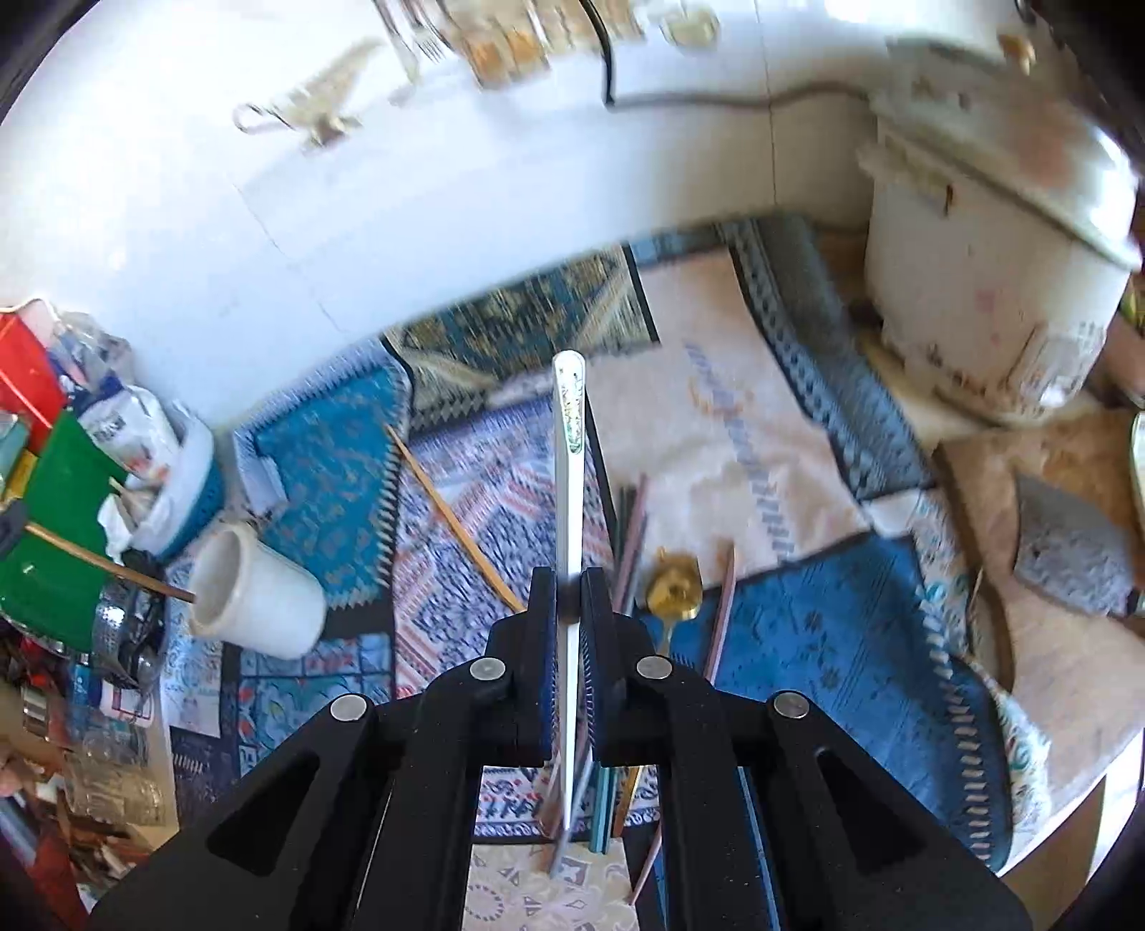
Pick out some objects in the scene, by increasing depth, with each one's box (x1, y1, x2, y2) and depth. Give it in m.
wooden chopstick: [610, 766, 644, 838], 0.199 m
white ceramic cup: [188, 522, 326, 660], 0.240 m
gold spoon: [646, 549, 703, 656], 0.254 m
patchwork cloth: [172, 216, 1009, 864], 0.336 m

